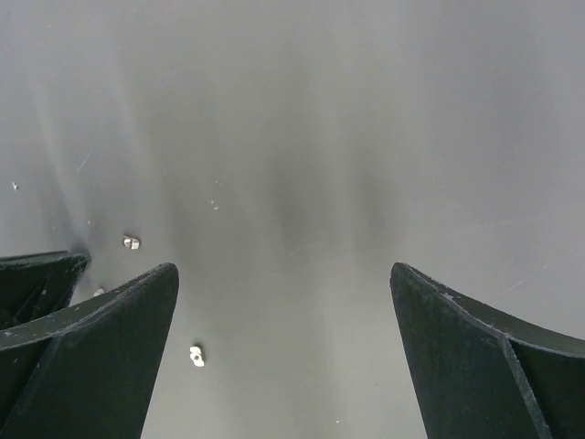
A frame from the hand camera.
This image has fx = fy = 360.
The photo places point (110, 277) at a depth of 0.287 metres.
Seen from the camera, of point (225, 155) and point (419, 45) the further one is point (225, 155).
The range from the camera to point (282, 224) is 0.251 metres.
In camera coordinates, point (32, 325) has a depth of 0.083 metres.
The camera sees point (215, 130) at a depth of 0.256 metres.
The 3D distance between point (493, 24) and point (282, 224) comes to 0.179 metres.
The camera sees point (493, 24) at a depth of 0.211 metres.
